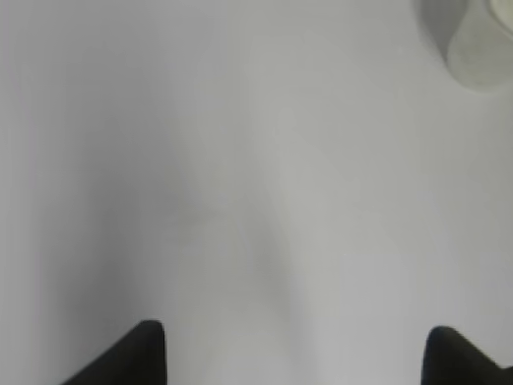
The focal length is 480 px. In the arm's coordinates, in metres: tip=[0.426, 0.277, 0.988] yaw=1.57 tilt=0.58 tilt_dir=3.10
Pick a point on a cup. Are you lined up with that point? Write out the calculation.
Cup: at (512, 33)
Spot straight below the gripper: (285, 333)
Error right in the picture ≈ 0.131 m
Error up in the picture ≈ 0.177 m
Picture right, in the arm's axes = (cos(yaw), sin(yaw)) = (cos(1.57), sin(1.57)) = (0.001, 1.000)
Picture up, in the arm's axes = (-sin(yaw), cos(yaw)) = (-1.000, 0.001)
Move = error right × picture right + error up × picture up = 0.131 × (0.001, 1.000) + 0.177 × (-1.000, 0.001) = (-0.177, 0.131) m
Goal = tip + move = (0.426, 0.277) + (-0.177, 0.131) = (0.249, 0.408) m
Distance to move = √((-0.177)² + 0.131²) = 0.220 m
Lined up (within 0.02 m)? 0.220 ≥ 0.02, so no
